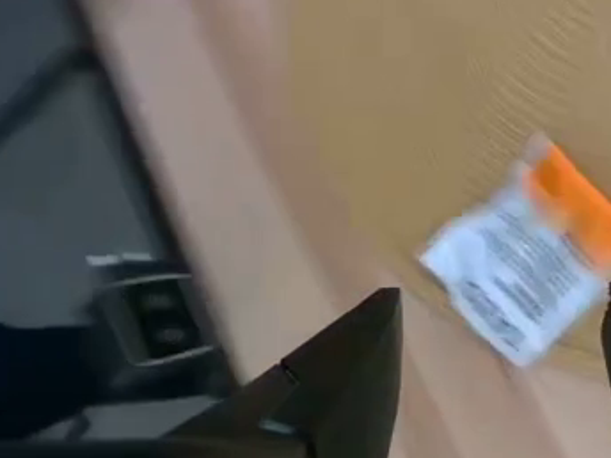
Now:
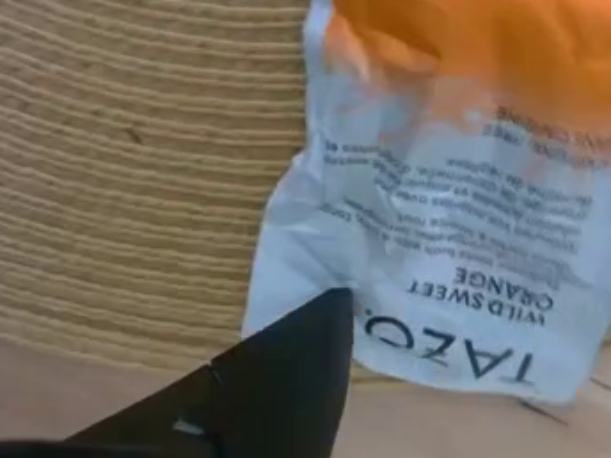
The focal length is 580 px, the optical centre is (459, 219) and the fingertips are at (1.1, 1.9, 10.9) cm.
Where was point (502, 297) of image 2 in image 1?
[526, 302]
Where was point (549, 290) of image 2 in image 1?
[545, 308]
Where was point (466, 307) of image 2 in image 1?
[509, 298]
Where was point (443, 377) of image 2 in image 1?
[482, 326]
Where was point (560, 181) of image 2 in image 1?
[573, 267]
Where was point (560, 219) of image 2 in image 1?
[565, 281]
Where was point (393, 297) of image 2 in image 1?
[484, 278]
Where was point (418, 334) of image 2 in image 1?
[483, 300]
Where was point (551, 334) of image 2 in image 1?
[536, 329]
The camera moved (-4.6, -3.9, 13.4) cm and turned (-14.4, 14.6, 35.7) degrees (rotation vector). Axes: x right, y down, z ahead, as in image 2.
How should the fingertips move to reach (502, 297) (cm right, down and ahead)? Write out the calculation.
In image 1: (526, 302)
Lens distortion: small
Without the rotation = (526, 302) rotated by (14.4, -14.6, -35.7) degrees = (377, 154)
Shift in y = 154 - 297 = -143 px
Pixels from centre = 154 - 219 = -65 px
Depth = (focal length * move down - pixels from centre * move ahead) / shift = (580 * (-3.9) - (-65) * 13.4) / (-143) = (-2262 - (-871)) / (-143) = -1391 / (-143) = 9.7 cm
Right of the camera = (x - centre x) * depth / focal length = (502 - 459) * 9.7 / 580 = 0.7 cm
Down from the camera = (y - centre y) * depth / focal length = (297 - 219) * 9.7 / 580 = 1.3 cm
Offset = (right, down, depth) - fingertips = (0.7, 1.3, 9.7) - (1.1, 1.9, 10.9) = (-0.4, -0.6, -1.2) cm
Is that point where the fingertips would close? yes
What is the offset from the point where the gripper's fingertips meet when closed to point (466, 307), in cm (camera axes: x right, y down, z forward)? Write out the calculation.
In image 1: (509, 298)
Lens distortion: small
Without the rotation = (509, 298) rotated by (14.4, -14.6, -35.7) degrees = (361, 161)
Shift in y = 161 - 307 = -146 px
Pixels from centre = 161 - 219 = -58 px
Depth = (focal length * move down - pixels from centre * move ahead) / shift = (580 * (-3.9) - (-58) * 13.4) / (-146) = (-2262 - (-777.2)) / (-146) = -1484.8 / (-146) = 10.2 cm
Right of the camera = (x - centre x) * depth / focal length = (466 - 459) * 10.2 / 580 = 0.1 cm
Down from the camera = (y - centre y) * depth / focal length = (307 - 219) * 10.2 / 580 = 1.5 cm
Offset = (right, down, depth) - fingertips = (0.1, 1.5, 10.2) - (1.1, 1.9, 10.9) = (-1.0, -0.4, -0.7) cm
Is that point where the fingertips would close? yes
